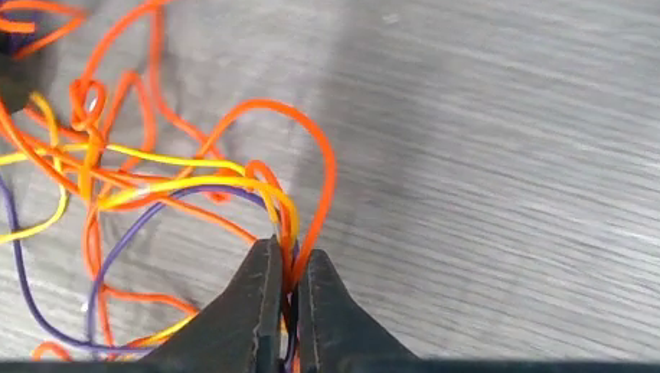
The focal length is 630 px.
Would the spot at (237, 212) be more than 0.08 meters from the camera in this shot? Yes
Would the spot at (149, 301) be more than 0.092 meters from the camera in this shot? Yes
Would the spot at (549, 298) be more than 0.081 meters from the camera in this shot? Yes
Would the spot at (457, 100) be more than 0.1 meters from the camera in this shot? Yes
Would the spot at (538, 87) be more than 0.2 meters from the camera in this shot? No
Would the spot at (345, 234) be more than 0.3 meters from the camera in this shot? No
